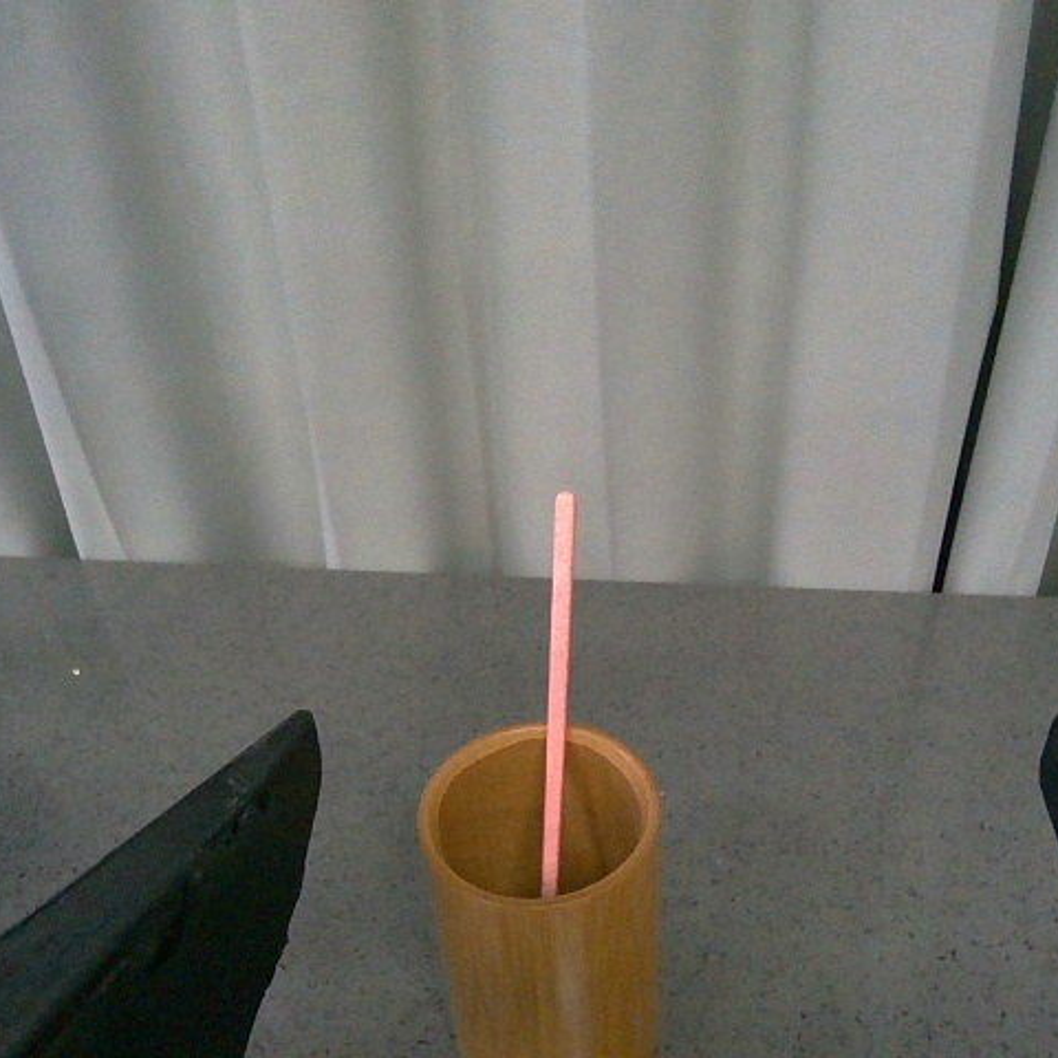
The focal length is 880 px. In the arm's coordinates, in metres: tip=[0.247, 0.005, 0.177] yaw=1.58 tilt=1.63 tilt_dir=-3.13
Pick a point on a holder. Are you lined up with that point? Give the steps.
Holder: pixel (541, 902)
Where the gripper would land if lowered vertically: below the image
Error right in the image ≈ -0.027 m
Error up in the image ≈ 0.105 m
Image right, in the arm's axes = (cos(yaw), sin(yaw)) = (cos(1.58), sin(1.58)) = (-0.009, 1.000)
Image up, in the arm's axes = (-sin(yaw), cos(yaw)) = (-1.000, -0.009)
Move = error right × image right + error up × image up = -0.027 × (-0.009, 1.000) + 0.105 × (-1.000, -0.009) = (-0.105, -0.028) m
Target = tip + move = (0.247, 0.005) + (-0.105, -0.028) = (0.142, -0.023) m
Distance to move = √((-0.105)² + (-0.028)²) = 0.109 m
Lined up (within 0.02 m)? 0.109 ≥ 0.02, so no
